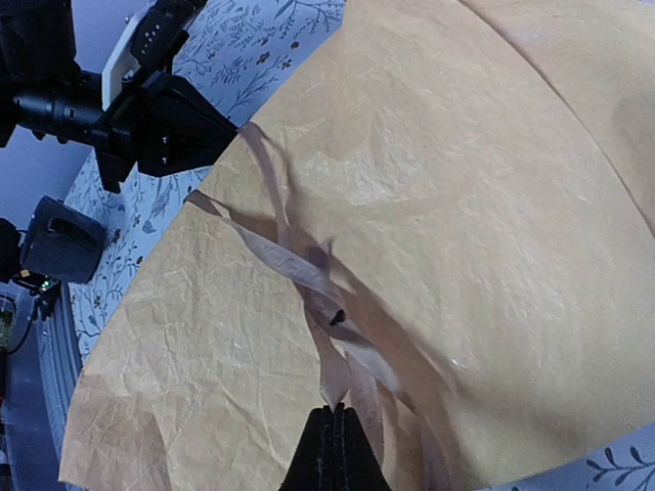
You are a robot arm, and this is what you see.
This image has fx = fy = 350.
**Question:** How much extra distance from the camera does the paper at pixel column 491, row 184 have compared with the spot at column 596, row 394 in inches? No need to be exact.
**Answer:** 2 inches

**Question:** I need to know which of the spot at column 256, row 319 and the spot at column 488, row 62 is farther from the camera.
**Answer:** The spot at column 256, row 319

**Question:** In this picture, how far from the camera is the spot at column 264, row 249 in inches? No need to be exact.
**Answer:** 7 inches

**Question:** Estimate the distance between the camera and the spot at column 451, row 33. Report lengths in inches. No need to be exact.
**Answer:** 6 inches

**Question:** Along the viewing direction, how far away is the spot at column 524, row 121 in inches? No need to be exact.
**Answer:** 5 inches

**Question:** Check: the spot at column 571, row 414 nearer than 6.3 inches to camera?
**Answer:** Yes

